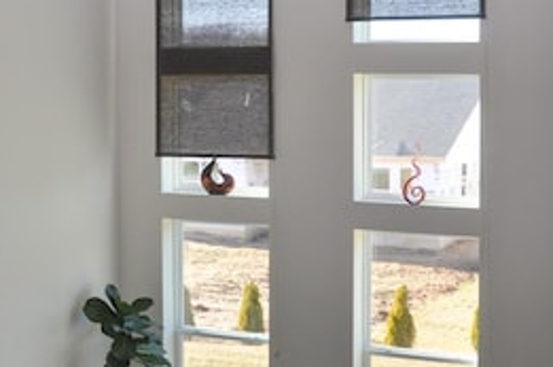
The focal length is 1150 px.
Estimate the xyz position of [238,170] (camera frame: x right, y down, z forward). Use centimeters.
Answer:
(-28, -9, 848)

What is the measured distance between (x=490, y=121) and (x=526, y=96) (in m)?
0.28

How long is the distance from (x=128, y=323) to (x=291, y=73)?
6.91 feet

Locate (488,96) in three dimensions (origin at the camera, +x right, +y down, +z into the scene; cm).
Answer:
(138, -57, 761)

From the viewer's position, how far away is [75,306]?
8.23m

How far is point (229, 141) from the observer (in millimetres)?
8303

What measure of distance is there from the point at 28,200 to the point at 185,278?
5.23 ft

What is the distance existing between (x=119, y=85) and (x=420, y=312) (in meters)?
2.78

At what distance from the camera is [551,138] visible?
294 inches

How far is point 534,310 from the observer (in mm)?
7580

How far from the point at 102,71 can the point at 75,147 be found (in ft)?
2.13

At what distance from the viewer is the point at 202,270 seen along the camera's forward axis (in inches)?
344

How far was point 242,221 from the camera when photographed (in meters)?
8.45

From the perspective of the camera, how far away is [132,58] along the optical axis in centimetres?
858

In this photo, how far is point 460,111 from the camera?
783cm

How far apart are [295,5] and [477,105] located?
1.45 meters

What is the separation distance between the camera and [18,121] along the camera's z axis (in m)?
7.57

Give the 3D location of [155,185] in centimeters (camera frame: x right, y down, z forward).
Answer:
(-91, 2, 862)
